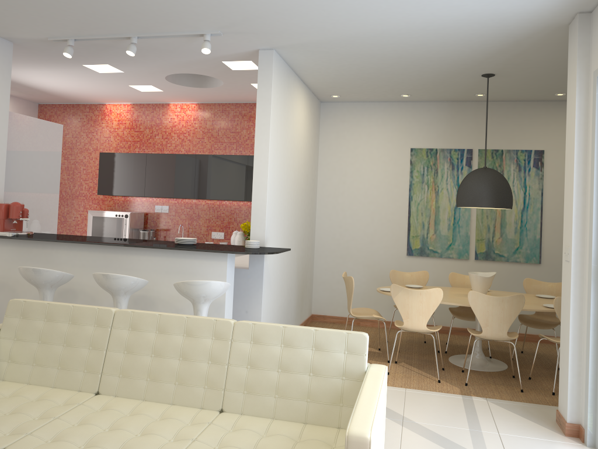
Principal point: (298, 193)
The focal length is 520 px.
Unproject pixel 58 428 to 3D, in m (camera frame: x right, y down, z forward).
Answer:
(-1.21, 1.18, 2.59)

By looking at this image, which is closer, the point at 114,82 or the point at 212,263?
the point at 212,263

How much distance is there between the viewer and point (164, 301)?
183 inches

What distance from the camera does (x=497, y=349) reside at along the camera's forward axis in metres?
6.35

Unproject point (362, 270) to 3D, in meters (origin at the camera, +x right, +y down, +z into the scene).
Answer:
(0.91, 1.09, 7.35)

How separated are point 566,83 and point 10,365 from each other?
20.1ft

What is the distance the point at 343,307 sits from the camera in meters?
7.40

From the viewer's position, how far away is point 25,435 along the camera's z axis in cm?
251

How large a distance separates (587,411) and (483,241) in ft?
11.2

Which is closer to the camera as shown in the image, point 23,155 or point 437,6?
point 437,6

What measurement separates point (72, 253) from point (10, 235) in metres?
0.67

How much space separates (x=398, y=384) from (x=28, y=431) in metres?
3.29

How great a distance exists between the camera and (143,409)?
9.41ft

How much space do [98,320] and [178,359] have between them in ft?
1.94

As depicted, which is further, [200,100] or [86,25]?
[200,100]

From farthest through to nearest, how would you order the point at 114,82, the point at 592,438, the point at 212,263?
1. the point at 114,82
2. the point at 212,263
3. the point at 592,438

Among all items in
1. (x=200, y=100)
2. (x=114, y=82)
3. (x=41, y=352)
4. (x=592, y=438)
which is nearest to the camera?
(x=41, y=352)

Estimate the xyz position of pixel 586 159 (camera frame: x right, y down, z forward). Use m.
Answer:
(2.17, -0.26, 3.90)

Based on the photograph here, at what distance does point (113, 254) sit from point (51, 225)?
6.45 feet

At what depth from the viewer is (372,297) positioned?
7.31 m

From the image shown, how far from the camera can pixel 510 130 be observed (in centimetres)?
698

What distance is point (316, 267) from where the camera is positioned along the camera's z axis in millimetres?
7510

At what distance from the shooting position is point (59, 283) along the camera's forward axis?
14.7 feet
